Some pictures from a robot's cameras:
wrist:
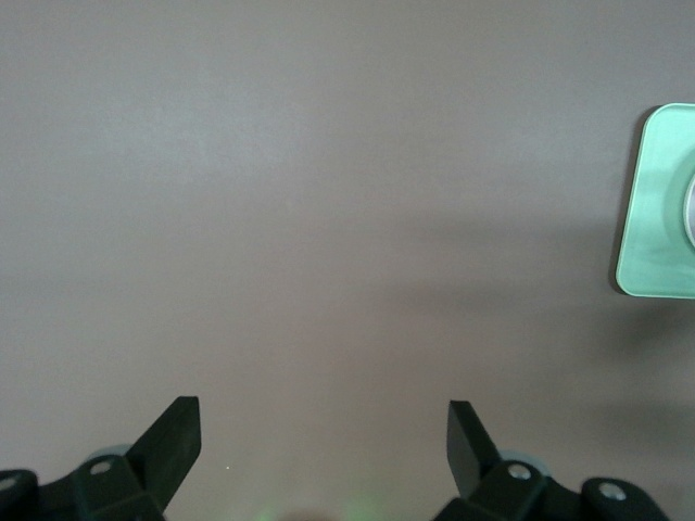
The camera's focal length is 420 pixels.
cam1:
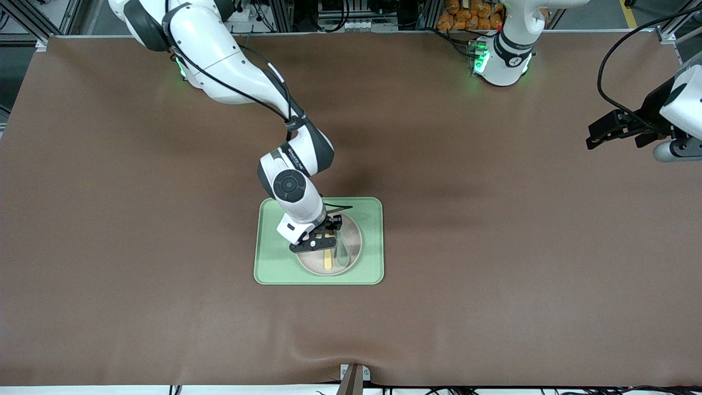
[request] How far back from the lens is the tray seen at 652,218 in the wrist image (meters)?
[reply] 0.588
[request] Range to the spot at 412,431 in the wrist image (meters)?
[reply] 0.652
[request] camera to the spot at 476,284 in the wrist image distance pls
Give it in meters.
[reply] 0.608
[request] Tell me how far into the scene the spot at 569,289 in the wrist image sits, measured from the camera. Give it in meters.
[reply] 0.611
